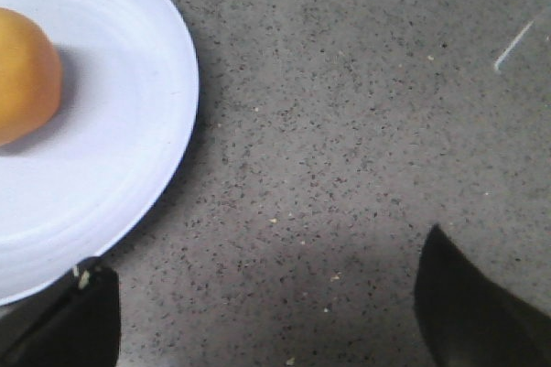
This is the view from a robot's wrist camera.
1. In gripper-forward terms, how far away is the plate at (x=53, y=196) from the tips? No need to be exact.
13 centimetres
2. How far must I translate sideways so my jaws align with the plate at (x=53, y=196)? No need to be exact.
12 centimetres left
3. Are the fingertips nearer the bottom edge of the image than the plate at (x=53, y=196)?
yes
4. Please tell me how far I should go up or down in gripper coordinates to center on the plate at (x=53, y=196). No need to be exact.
4 centimetres down
